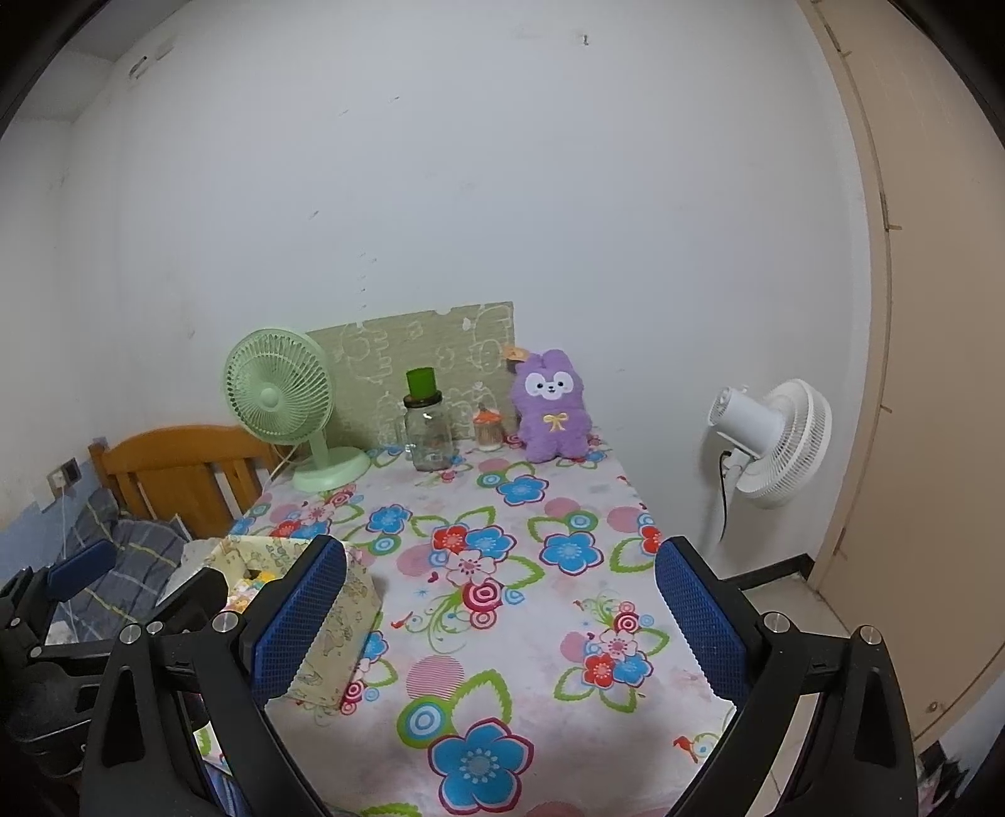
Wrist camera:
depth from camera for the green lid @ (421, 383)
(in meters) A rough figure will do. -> Roughly 0.67 meters.
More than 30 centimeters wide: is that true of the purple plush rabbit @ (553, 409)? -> no
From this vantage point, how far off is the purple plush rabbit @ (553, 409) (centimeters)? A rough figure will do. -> About 70 centimeters.
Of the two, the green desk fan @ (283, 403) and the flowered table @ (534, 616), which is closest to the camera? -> The flowered table is the nearer one.
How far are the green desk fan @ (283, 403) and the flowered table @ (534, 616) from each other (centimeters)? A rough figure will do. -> I get 50 centimeters.
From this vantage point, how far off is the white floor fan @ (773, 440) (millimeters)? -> Close to 643 millimeters.
